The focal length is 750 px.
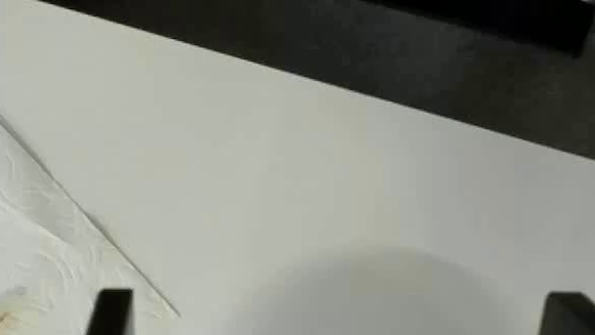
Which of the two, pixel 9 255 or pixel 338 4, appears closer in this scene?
pixel 9 255

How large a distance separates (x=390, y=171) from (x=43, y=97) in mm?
221

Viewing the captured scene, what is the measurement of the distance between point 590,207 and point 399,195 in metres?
0.107

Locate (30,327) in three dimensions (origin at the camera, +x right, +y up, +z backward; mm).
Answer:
(-172, -102, -459)

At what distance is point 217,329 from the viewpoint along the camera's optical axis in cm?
46.1

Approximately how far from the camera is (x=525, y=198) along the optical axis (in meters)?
0.463

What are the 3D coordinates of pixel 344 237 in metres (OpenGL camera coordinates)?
(0.028, -0.043, -0.463)

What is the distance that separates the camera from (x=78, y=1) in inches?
46.72

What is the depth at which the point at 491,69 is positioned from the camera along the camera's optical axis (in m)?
1.182

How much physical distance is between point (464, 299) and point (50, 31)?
0.304 m

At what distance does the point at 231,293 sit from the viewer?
1.516 ft

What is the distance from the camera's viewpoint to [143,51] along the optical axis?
467 millimetres

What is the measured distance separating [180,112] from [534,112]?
0.826 m

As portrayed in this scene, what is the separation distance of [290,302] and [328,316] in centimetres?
2.4

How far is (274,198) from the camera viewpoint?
18.26 inches

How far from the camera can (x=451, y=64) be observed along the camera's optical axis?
1.183 m

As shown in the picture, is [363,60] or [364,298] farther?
[363,60]

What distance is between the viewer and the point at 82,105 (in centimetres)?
46.6

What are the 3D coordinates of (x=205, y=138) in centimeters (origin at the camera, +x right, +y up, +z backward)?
(-5.7, 1.8, -46.5)

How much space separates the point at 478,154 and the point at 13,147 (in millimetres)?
286

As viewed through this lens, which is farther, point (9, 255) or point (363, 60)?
point (363, 60)
